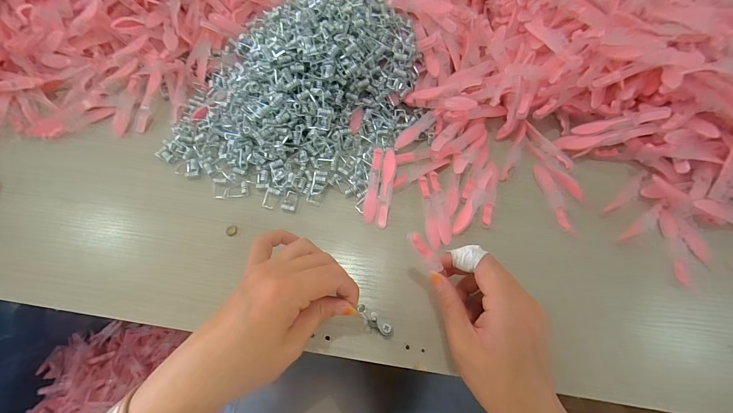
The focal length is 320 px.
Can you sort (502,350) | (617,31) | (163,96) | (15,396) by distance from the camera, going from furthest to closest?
(15,396)
(163,96)
(617,31)
(502,350)

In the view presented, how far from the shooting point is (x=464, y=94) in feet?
1.151

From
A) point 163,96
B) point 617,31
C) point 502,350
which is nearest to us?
point 502,350

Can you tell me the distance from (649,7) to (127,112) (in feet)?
1.929

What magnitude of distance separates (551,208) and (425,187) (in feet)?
0.428

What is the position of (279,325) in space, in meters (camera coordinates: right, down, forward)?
(-0.054, 0.075, 0.198)

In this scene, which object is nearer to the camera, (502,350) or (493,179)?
(502,350)

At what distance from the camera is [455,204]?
0.323 metres

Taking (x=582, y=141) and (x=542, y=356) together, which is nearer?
(x=542, y=356)

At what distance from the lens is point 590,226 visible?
32.1 cm

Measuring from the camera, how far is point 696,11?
0.312 meters

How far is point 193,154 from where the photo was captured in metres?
0.345

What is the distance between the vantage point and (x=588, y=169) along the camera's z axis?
33.9cm

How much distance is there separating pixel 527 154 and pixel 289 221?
0.268 meters

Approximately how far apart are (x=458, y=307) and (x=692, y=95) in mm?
318

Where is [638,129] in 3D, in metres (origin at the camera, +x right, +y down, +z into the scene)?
(0.278, -0.079, 0.323)

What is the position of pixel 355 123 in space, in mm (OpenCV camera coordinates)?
(-12, -94, 359)

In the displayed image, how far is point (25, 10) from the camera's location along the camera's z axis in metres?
0.370

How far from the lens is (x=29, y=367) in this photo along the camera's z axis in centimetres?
75.3

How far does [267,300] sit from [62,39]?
0.431 metres

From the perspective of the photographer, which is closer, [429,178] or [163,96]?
[429,178]

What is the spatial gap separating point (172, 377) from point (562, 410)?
0.265 metres

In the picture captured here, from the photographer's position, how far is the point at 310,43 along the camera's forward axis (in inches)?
12.83
